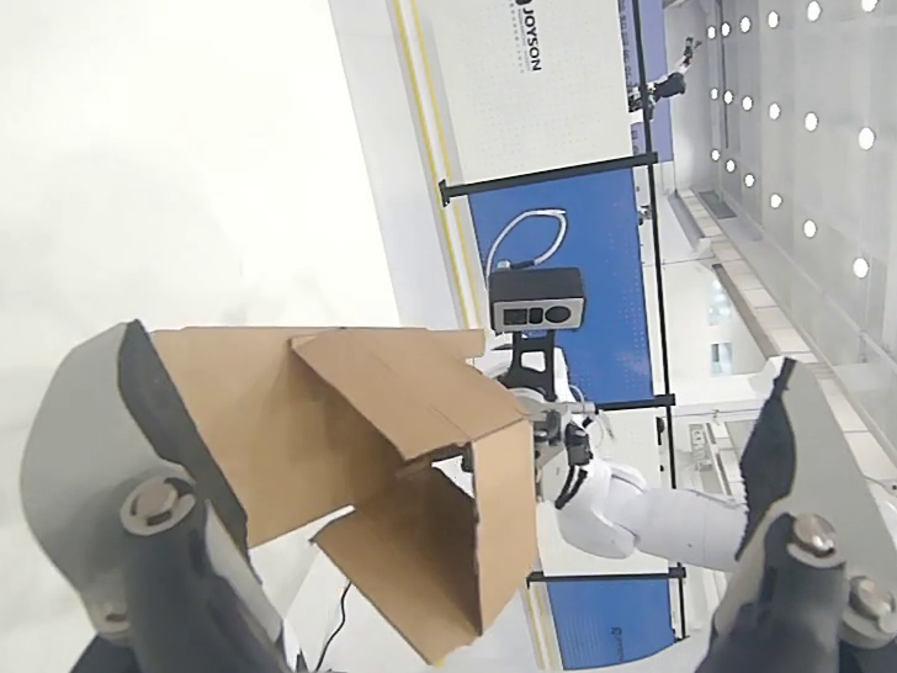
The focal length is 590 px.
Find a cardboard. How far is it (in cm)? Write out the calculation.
Position in the image: (318, 423)
Edges: (314, 328), (467, 641)
Size in the image = √((467 − 314)² + (641 − 328)²) = 348 px
Physical size ≈ 16.1 cm
Distance from the camera = focal length × physical size / size in the image = 590 × 16.1 / 348 = 27.3 cm
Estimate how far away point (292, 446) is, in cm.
27.2
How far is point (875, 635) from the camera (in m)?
0.073
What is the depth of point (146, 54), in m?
0.415
